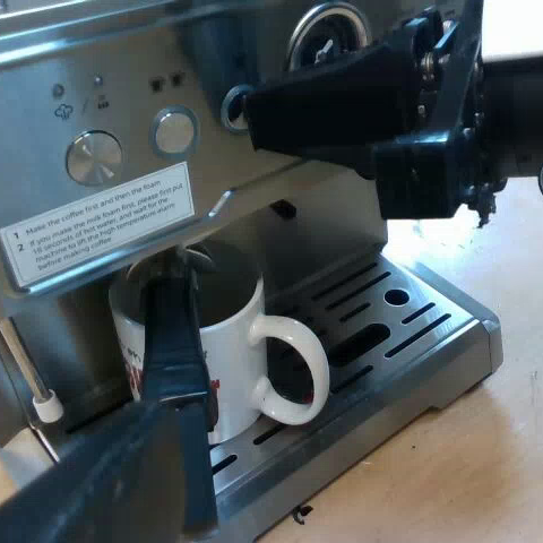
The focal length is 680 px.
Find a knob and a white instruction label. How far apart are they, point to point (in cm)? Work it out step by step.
Knob: at (95, 156), depth: about 22.8 cm
White instruction label: at (104, 220), depth: about 24.3 cm
Difference across the image: about 2.0 cm
Depth difference = 24.3 - 22.8 = 1.5 cm
Distance = sqrt(difference across the image^2 + depth difference^2) = sqrt(2.0^2 + 1.5^2) = 2.5 cm
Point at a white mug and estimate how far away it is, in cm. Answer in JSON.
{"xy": [229, 339], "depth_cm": 35.5}
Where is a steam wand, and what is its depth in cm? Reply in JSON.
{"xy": [31, 379], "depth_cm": 36.4}
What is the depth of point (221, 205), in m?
0.277
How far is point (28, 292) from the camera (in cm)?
23.7
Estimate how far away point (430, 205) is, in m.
0.169
